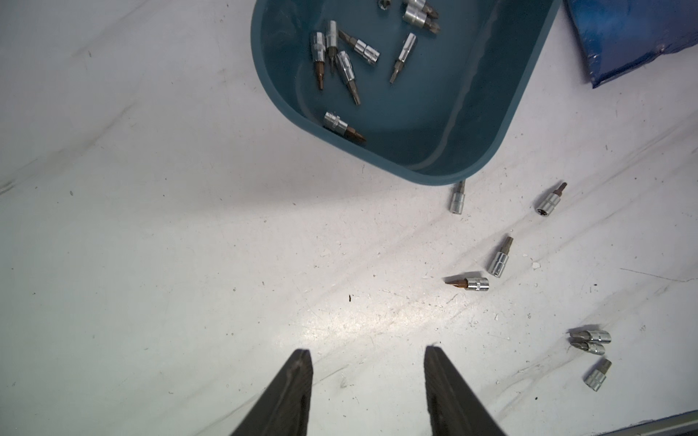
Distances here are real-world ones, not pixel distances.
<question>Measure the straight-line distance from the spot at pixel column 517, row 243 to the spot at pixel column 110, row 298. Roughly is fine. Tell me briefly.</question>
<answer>~36 centimetres</answer>
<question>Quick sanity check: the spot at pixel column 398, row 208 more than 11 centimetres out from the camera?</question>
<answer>Yes.</answer>
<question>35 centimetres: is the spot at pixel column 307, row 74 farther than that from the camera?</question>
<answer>No.</answer>
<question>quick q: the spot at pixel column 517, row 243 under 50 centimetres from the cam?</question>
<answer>Yes.</answer>
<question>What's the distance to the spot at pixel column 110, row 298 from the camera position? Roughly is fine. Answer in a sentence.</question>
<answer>That's 20 centimetres.</answer>
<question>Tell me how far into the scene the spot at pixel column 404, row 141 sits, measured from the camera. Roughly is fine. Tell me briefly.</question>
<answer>Around 21 centimetres.</answer>
